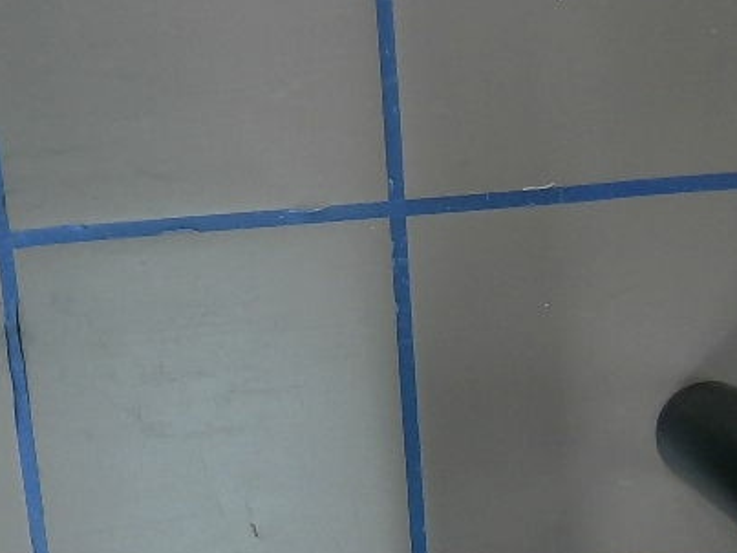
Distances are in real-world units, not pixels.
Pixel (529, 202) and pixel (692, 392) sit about 0.150 m from each other.
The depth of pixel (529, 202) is 0.518 m.
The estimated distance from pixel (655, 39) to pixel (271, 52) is 0.225 m.
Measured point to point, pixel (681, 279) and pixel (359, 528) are 0.251 m apart.
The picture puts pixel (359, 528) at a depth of 0.528 m.
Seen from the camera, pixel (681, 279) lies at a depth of 0.524 m.
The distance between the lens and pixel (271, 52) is 0.507 m.
